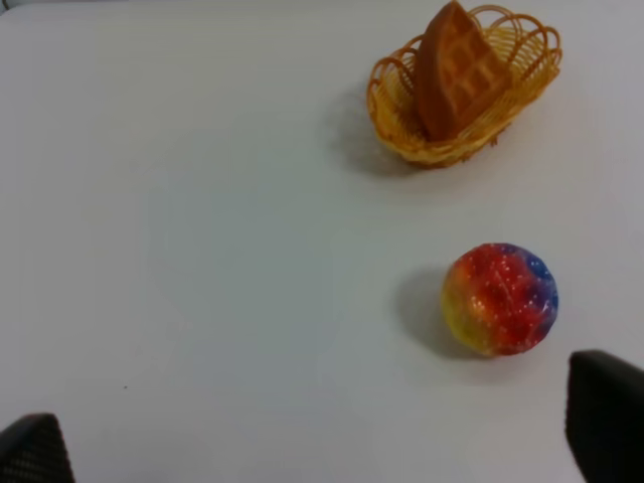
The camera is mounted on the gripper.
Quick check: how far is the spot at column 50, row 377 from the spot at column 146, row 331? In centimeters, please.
~6.3 centimeters

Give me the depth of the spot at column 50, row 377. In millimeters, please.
~389 millimeters

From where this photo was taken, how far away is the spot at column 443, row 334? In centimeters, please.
~39.6 centimeters

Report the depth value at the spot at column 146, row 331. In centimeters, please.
~40.9 centimeters

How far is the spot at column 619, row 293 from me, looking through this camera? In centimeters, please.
~40.8 centimeters

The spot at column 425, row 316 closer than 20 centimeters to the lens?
no

